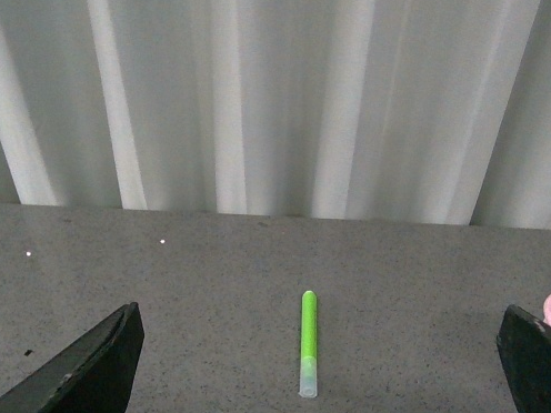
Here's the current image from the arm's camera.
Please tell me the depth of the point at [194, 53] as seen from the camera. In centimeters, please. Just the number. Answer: 59.9
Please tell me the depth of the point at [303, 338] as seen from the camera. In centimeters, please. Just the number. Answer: 44.5
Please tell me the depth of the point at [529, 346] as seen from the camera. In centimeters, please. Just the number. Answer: 8.7
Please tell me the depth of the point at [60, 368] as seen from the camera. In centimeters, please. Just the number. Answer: 7.4
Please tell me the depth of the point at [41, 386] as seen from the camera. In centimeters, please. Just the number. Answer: 6.9
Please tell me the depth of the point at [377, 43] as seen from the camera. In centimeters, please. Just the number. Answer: 54.7
